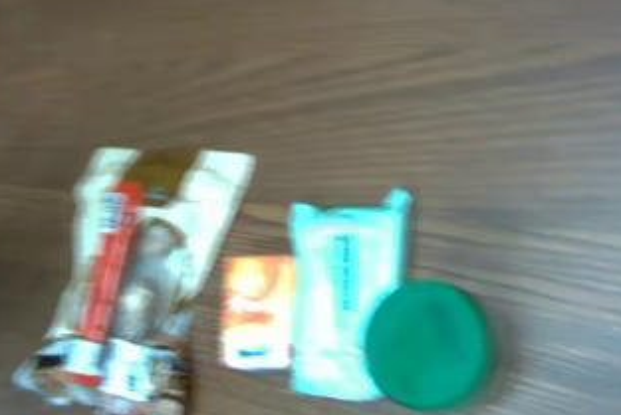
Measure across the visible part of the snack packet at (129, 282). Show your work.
Physical size ≈ 21.0 cm
Opposite edges: (95, 409), (165, 152)
Size in pixels = √((165 − 95)² + (409 − 152)²) = 266 px
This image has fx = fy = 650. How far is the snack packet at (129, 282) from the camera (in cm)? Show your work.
Depth = focal length × physical size ÷ size in pixels = 650 × 21.0 ÷ 266 = 51.3 cm
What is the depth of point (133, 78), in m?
0.57
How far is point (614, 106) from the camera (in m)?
0.38
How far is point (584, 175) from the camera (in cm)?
38.1
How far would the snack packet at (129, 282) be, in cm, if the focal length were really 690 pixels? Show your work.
Depth = focal length × physical size ÷ size in pixels = 690 × 21.0 ÷ 266 = 54.5 cm
